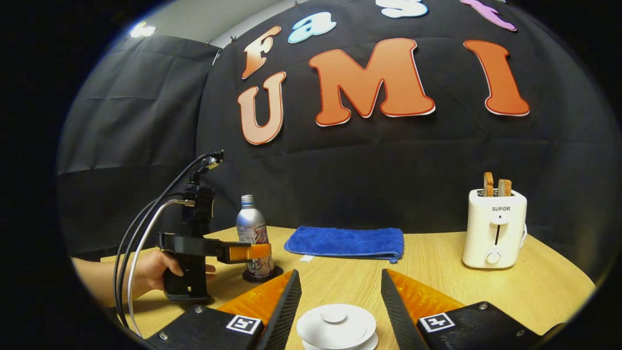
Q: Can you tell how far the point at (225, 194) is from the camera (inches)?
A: 39.8 inches
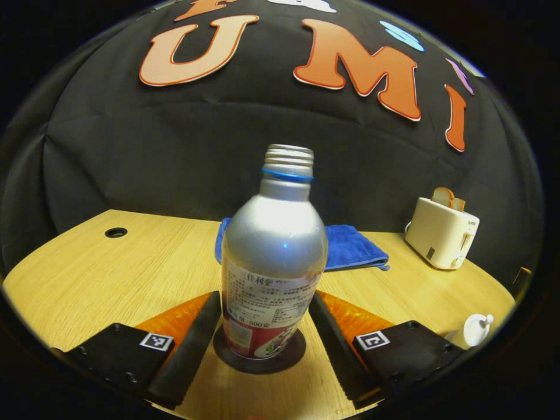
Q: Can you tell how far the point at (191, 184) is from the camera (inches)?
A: 15.2 inches
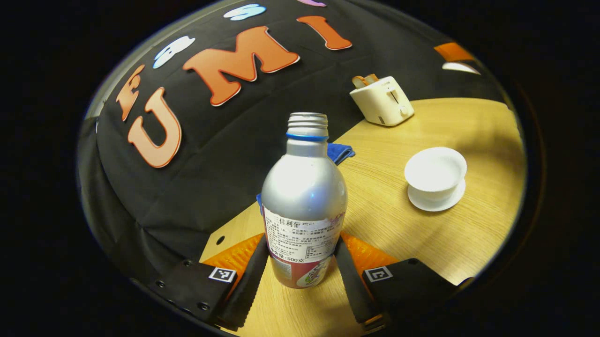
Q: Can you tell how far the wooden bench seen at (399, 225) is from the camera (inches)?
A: 6.4 inches
